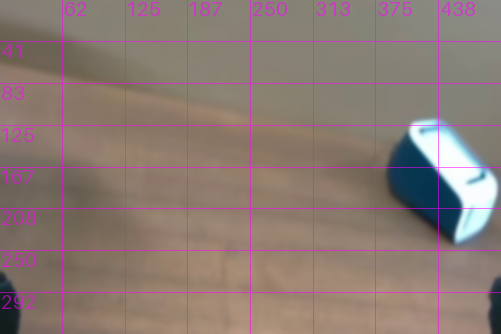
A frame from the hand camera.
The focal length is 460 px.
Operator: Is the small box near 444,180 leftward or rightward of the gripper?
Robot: right
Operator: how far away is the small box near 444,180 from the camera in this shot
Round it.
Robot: 49 cm
